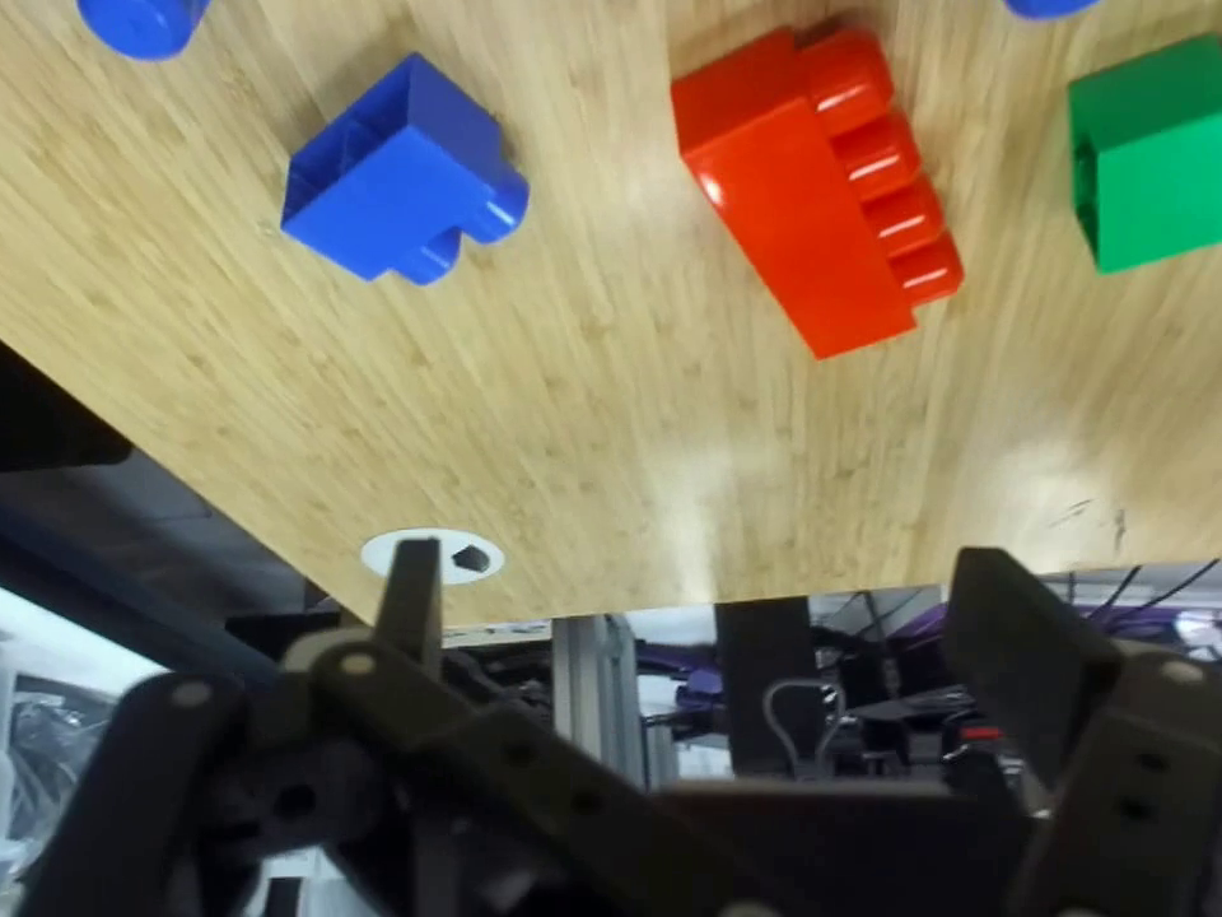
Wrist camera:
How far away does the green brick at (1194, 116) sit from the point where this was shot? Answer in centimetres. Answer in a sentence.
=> The green brick at (1194, 116) appears at a camera distance of 26.3cm.
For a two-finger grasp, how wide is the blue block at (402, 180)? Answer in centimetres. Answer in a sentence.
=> The real width of the blue block at (402, 180) is roughly 6.9cm.
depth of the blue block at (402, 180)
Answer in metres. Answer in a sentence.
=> The depth of the blue block at (402, 180) is 0.280m.
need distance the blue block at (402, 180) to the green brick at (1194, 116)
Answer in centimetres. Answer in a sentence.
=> The distance of the blue block at (402, 180) from the green brick at (1194, 116) is about 22.6cm.
